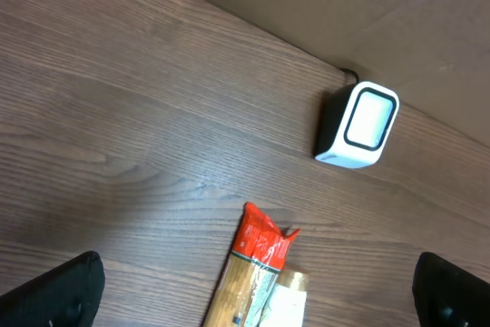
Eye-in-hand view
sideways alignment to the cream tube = 0.04 m right
